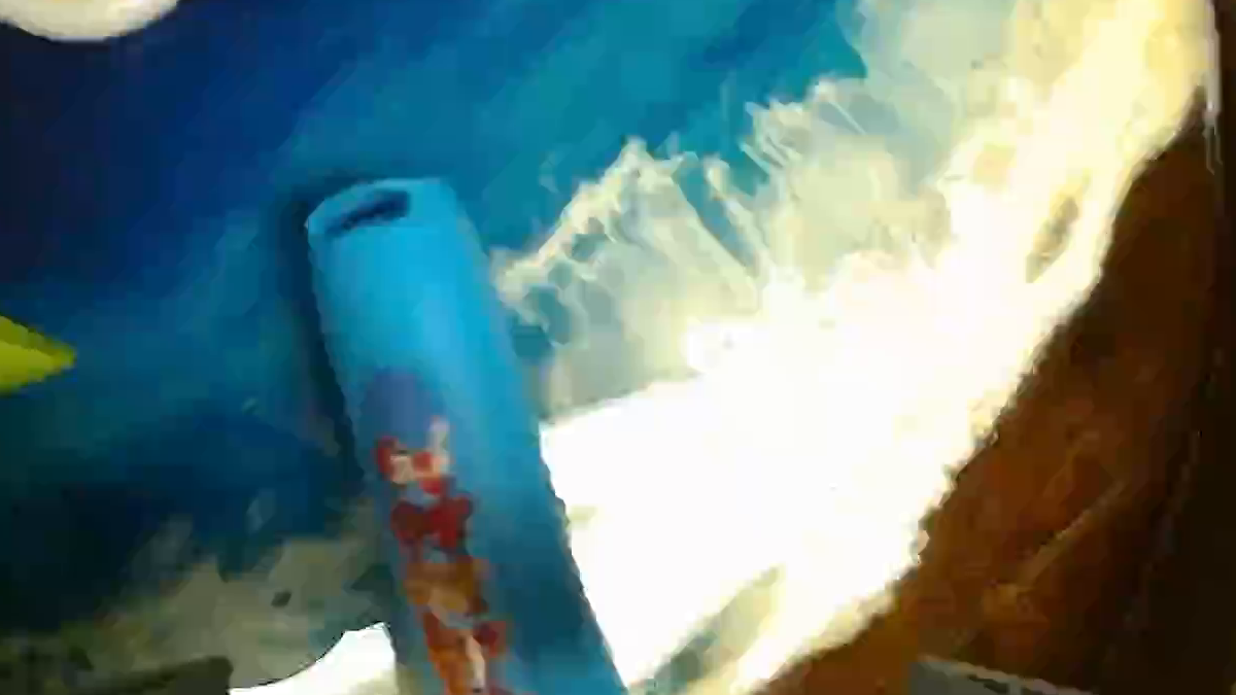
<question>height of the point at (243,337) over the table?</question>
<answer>Its height is 0 mm.</answer>
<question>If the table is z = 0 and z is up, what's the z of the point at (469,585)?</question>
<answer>It's 24 mm up.</answer>
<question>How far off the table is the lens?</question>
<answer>The camera is at 164 mm.</answer>
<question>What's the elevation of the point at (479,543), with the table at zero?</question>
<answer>Its height is 24 mm.</answer>
